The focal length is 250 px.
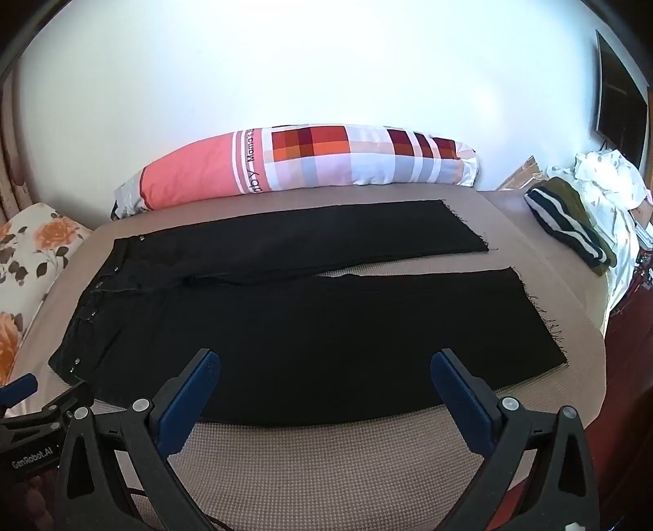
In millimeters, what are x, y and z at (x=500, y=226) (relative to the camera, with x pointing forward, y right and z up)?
(452, 389, 111)

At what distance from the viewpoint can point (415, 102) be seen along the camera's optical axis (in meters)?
0.515

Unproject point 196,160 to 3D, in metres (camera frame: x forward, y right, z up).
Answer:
(0.504, -0.308, 0.278)

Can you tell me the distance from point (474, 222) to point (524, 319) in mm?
257

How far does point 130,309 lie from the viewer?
0.294m

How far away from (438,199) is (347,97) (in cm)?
33.5

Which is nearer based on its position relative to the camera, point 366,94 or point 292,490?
point 292,490

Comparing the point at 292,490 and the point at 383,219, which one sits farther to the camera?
the point at 383,219

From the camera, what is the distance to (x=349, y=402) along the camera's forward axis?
0.215 metres

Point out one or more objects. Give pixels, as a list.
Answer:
- striped dark garment (567, 225)

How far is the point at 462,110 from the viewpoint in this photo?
52.2 centimetres

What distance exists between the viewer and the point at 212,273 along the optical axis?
1.102ft

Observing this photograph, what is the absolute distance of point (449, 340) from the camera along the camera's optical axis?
0.259 metres

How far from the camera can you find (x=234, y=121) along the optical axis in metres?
0.518

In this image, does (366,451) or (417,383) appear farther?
(417,383)

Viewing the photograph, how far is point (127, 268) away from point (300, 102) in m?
0.528

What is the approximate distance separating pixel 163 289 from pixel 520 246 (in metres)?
0.652

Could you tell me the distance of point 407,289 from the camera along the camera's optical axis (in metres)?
0.321
